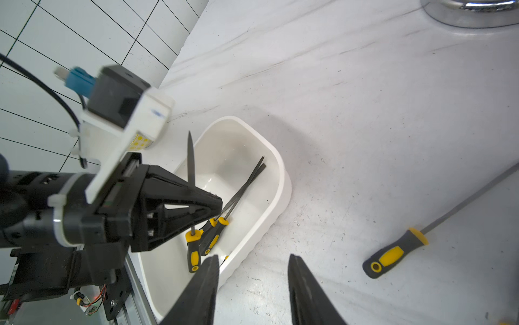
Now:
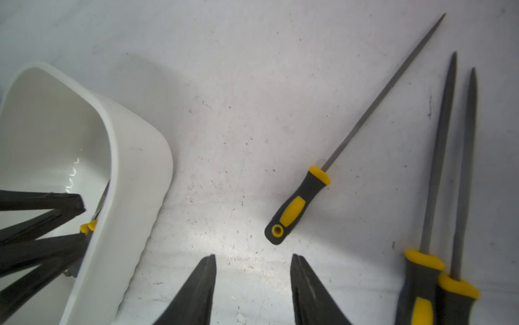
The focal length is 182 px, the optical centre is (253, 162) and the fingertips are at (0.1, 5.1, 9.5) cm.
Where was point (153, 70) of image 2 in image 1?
[286, 129]
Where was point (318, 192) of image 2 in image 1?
[415, 249]
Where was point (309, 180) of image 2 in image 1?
[409, 237]
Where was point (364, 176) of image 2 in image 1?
[459, 248]
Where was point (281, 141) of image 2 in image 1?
[384, 202]
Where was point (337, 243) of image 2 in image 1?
[428, 297]
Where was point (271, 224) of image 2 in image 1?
[370, 260]
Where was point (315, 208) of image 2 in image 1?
[409, 261]
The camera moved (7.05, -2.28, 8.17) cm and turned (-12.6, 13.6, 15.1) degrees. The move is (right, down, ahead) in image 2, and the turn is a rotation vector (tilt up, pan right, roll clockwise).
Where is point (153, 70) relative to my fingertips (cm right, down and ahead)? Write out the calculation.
Match in image 1: (286, 129)
Lens distortion: small
With the camera's turn undone = (286, 129) rotated by (12.6, -13.6, -15.1) degrees = (228, 84)
Shift in x = 228 − 153 = 75 px
Pixels from centre = 228 − 253 = -25 px
Depth = (focal length × move right − pixels from centre × move ahead) / shift = (182 × 7.05 − (-25) × 8.17) / 75 = (1283.1 − (-204.25)) / 75 = 1487.35 / 75 = 19.8 cm
Right of the camera ≈ -10.9 cm
Down from the camera ≈ -9.3 cm
From the fingertips = (right, down, depth) − fingertips = (-10.9, -9.3, 19.8) − (0.1, 5.1, 9.5) = (-11.0, -14.4, 10.3) cm
Would closing now pinch that exact spot? no
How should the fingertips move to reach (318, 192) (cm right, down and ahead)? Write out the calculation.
Match in image 1: (415, 249)
Lens distortion: small
With the camera's turn undone = (415, 249) rotated by (12.6, -13.6, -15.1) degrees = (353, 164)
Shift in x = 353 − 318 = 35 px
Pixels from centre = 353 − 253 = 100 px
Depth = (focal length × move right − pixels from centre × move ahead) / shift = (182 × 7.05 − 100 × 8.17) / 35 = (1283.1 − 817) / 35 = 466.1 / 35 = 13.3 cm
Right of the camera = (x − centre x) × depth / focal length = (318 − 253) × 13.3 / 182 = 4.8 cm
Down from the camera = (y − centre y) × depth / focal length = (192 − 162) × 13.3 / 182 = 2.2 cm
From the fingertips = (right, down, depth) − fingertips = (4.8, 2.2, 13.3) − (0.1, 5.1, 9.5) = (4.7, -2.9, 3.8) cm
Would closing now pinch that exact spot? no
